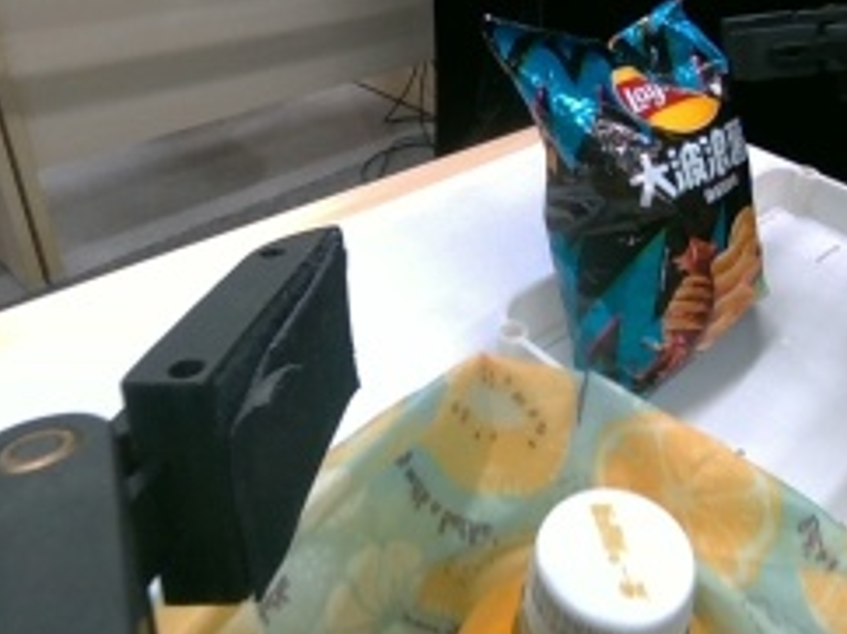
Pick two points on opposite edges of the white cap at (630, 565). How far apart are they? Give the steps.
Actual size ≈ 2.9 cm
Endpoints: (533, 565), (694, 565)
Apparent size = 694 − 533 = 161 px
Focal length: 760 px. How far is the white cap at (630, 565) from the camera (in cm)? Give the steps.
Depth = focal length × actual size ÷ apparent size = 760 × 2.9 ÷ 161 = 13.7 cm
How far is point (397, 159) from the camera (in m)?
2.097
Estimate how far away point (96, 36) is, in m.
1.369
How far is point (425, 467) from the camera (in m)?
0.206
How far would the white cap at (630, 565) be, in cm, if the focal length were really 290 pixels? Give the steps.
Depth = focal length × actual size ÷ apparent size = 290 × 2.9 ÷ 161 = 5.2 cm
